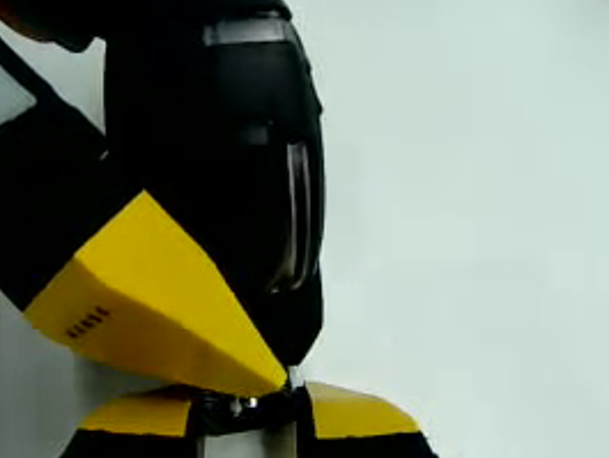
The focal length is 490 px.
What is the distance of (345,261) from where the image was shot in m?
0.157

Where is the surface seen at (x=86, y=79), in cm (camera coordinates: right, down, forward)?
(-9.9, -6.7, 19.9)

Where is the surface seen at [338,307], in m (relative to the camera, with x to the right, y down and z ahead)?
(0.011, 0.024, 0.147)

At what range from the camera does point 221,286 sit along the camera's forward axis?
0.087 meters

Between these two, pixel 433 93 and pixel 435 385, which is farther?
pixel 433 93

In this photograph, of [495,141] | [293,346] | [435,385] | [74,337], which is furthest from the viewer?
[495,141]

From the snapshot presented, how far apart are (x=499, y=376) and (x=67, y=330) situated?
12.1 cm

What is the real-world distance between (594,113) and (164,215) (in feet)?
0.759

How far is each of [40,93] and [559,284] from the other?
16.8 centimetres

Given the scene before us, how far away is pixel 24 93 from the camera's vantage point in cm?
7.1

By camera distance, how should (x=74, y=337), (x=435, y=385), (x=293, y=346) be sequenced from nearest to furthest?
(x=74, y=337) < (x=293, y=346) < (x=435, y=385)

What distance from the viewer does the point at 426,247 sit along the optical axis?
0.163m

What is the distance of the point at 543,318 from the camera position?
0.150m

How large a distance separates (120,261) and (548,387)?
0.132 metres

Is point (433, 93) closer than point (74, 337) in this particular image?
No

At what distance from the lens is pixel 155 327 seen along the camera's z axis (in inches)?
3.08

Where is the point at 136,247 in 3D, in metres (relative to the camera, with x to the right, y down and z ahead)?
(-0.027, 0.003, 0.075)

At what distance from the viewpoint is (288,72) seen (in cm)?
8.7

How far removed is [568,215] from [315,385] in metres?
0.129

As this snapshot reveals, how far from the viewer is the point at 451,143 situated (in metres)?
0.194

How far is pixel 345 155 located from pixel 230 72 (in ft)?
0.341

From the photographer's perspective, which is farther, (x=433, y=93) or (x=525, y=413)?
(x=433, y=93)

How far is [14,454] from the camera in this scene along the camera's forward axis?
0.351ft
